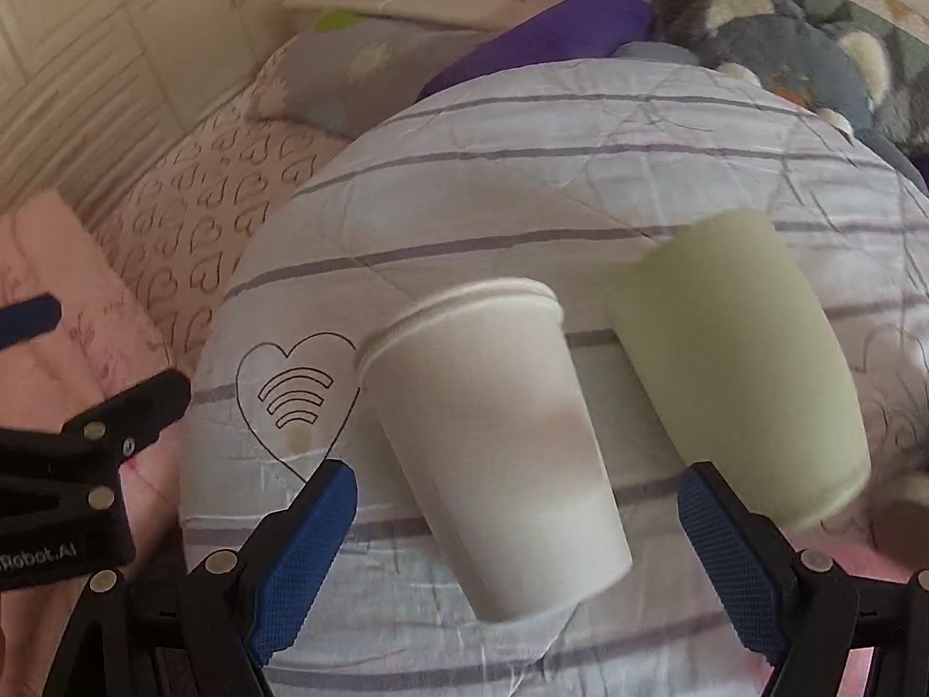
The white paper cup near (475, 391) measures 58 millimetres across.
